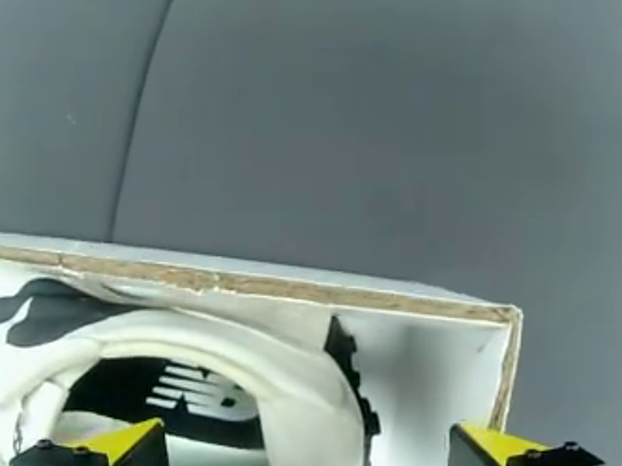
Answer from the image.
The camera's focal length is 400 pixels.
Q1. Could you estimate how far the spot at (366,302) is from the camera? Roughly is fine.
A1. 0.10 metres

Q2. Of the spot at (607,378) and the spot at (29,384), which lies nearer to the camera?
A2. The spot at (29,384)

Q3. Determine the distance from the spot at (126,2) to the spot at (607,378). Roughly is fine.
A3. 0.41 metres

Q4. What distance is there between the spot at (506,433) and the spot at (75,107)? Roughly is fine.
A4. 0.33 metres

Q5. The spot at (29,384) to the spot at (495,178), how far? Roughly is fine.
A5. 0.24 metres

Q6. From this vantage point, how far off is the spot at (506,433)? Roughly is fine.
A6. 0.19 metres

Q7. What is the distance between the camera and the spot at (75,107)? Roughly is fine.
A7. 0.21 metres

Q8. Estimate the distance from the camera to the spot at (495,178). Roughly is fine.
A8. 0.20 metres

